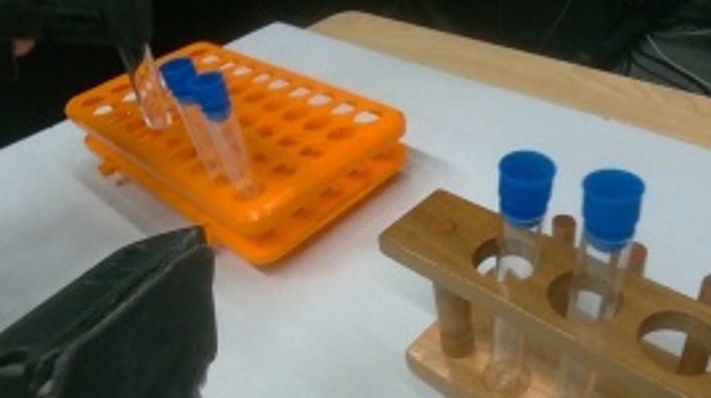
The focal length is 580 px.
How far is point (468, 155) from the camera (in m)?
0.394
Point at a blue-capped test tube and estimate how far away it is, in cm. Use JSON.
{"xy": [611, 187], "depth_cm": 15.4}
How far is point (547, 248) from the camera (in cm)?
19.6
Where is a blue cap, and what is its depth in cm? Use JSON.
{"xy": [526, 168], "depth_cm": 16.6}
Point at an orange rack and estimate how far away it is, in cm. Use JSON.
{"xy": [324, 133], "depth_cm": 34.5}
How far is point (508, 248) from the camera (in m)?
0.181
